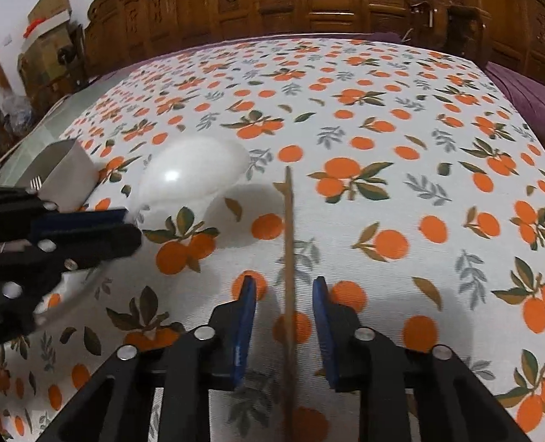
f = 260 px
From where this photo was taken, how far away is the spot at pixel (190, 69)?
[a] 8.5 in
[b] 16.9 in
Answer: b
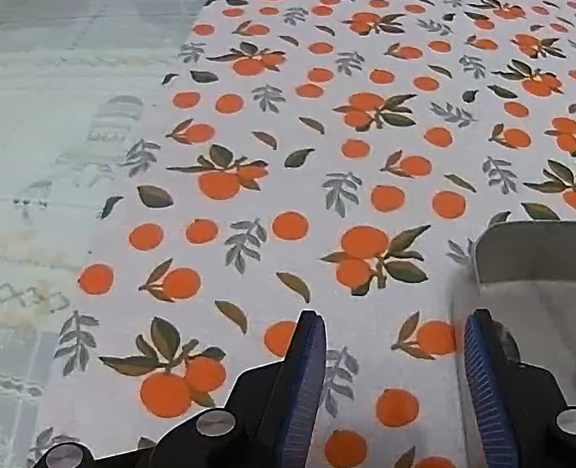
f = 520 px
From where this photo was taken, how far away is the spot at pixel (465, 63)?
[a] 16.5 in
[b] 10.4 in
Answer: a
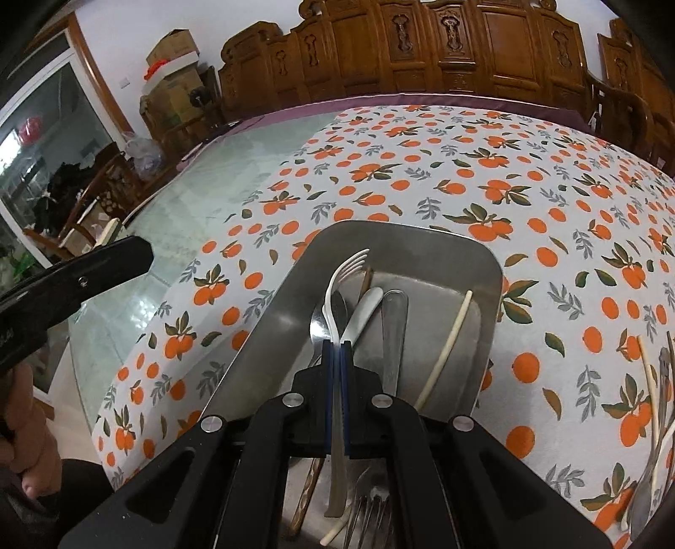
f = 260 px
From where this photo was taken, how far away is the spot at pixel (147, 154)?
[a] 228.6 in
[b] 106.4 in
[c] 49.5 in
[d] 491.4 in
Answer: c
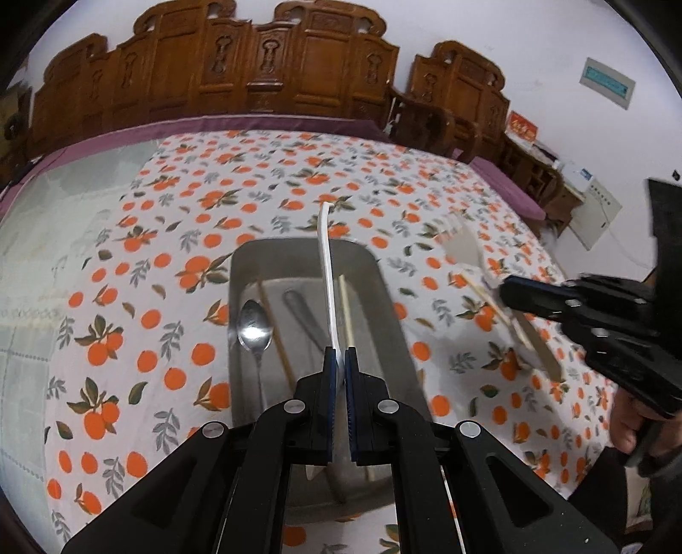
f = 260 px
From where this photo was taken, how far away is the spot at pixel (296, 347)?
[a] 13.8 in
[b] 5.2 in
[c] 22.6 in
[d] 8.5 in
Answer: d
